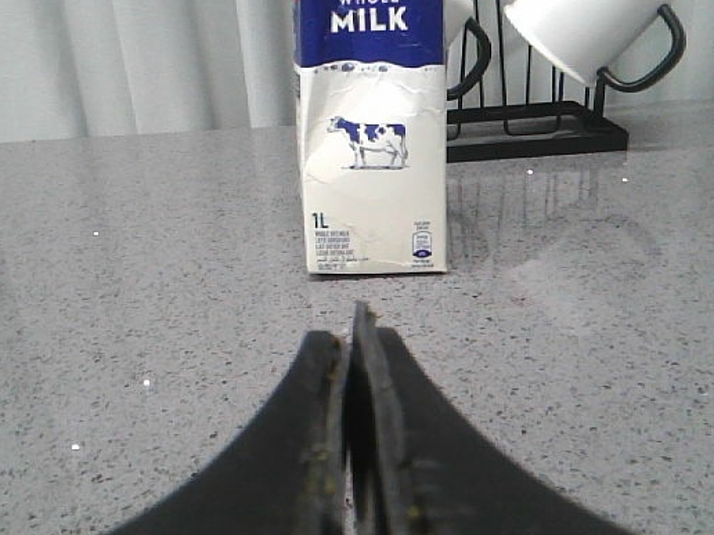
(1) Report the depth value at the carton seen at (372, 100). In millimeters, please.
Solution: It's 323 millimeters away.
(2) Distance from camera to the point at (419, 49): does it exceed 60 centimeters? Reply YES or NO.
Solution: NO
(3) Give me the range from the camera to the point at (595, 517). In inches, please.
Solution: That's 2.5 inches.
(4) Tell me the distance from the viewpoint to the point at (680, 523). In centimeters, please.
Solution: Approximately 21.1 centimeters.
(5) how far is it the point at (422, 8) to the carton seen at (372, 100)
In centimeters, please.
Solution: approx 4.7 centimeters
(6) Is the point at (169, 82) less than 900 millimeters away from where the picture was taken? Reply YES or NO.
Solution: YES
